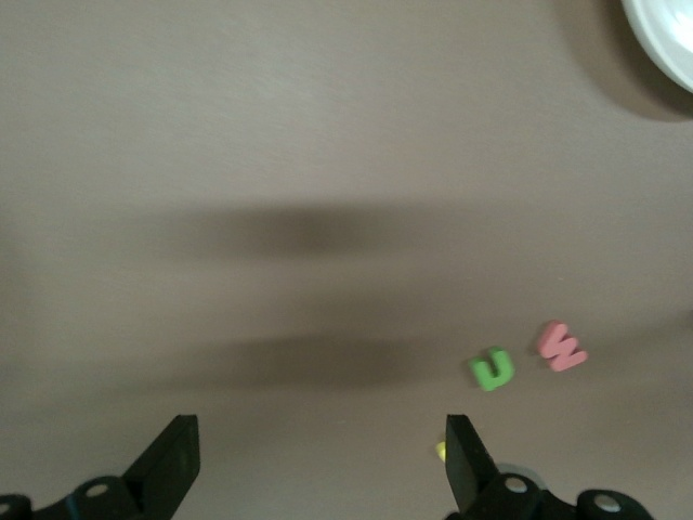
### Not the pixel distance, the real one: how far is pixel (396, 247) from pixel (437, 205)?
1.4 in

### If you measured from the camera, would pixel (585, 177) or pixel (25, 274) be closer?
Pixel (25, 274)

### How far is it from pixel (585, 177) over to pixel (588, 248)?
1.8 in

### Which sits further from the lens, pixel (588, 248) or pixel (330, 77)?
Pixel (588, 248)

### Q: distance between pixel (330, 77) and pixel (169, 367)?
7.4 in

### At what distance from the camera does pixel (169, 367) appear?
9.7 in

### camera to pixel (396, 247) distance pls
9.9 in

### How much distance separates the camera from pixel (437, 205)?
9.8 in

